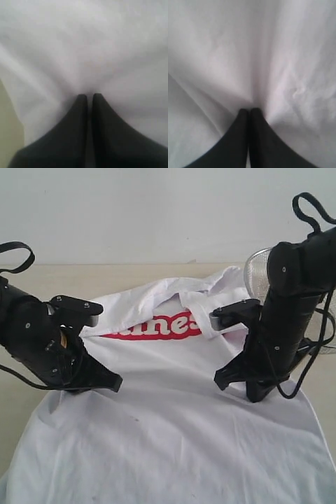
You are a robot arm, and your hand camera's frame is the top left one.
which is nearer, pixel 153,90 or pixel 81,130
pixel 81,130

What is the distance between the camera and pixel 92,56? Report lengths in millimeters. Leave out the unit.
119

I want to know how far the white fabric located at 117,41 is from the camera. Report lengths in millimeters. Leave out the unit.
116

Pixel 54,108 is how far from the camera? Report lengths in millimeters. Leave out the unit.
125

